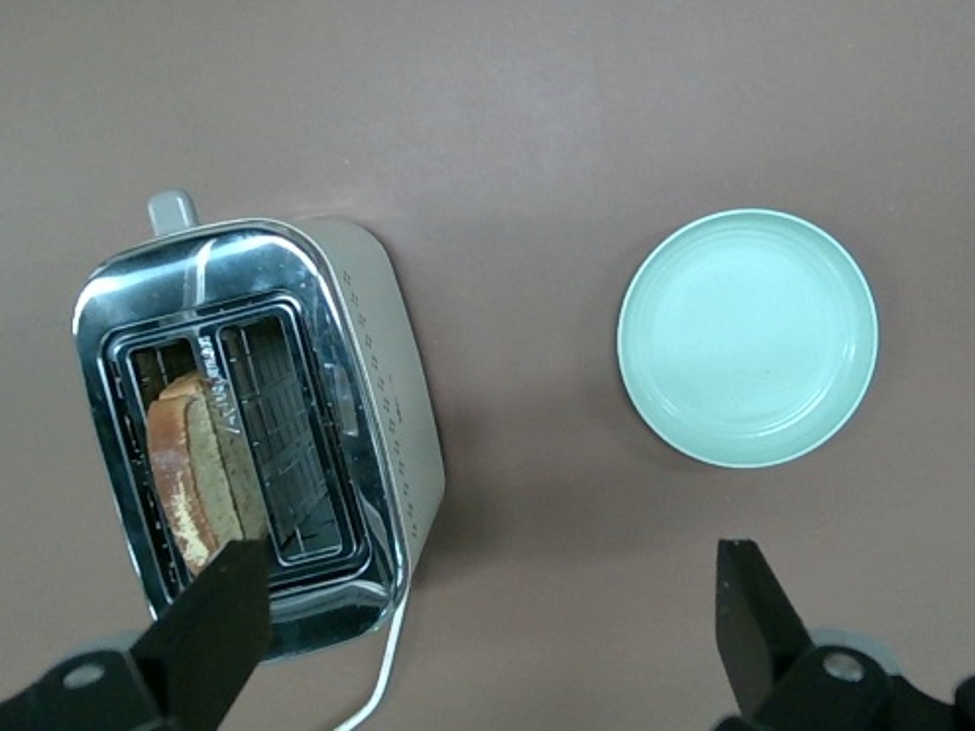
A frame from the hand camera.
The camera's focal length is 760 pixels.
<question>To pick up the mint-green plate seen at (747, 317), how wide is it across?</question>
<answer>About 0.198 metres.</answer>
